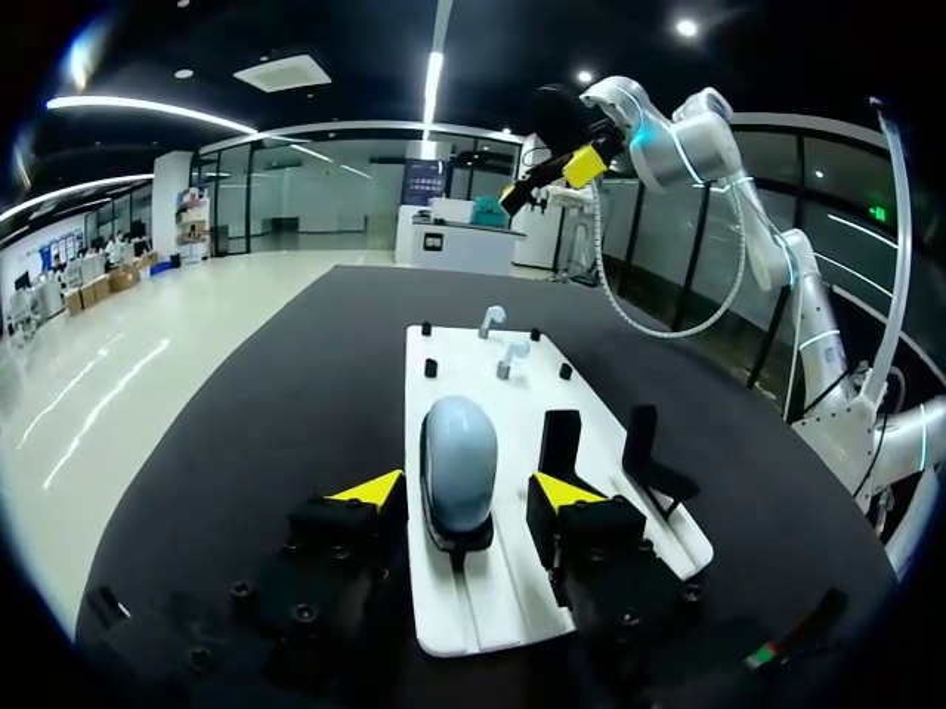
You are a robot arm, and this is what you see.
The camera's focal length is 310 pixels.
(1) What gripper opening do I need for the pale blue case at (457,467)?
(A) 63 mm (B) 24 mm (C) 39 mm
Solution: B
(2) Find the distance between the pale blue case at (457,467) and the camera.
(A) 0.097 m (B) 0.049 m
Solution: A
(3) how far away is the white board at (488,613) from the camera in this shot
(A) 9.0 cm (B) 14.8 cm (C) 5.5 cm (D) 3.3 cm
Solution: A
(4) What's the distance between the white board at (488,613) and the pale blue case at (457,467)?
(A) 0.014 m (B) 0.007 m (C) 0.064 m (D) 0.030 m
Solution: C
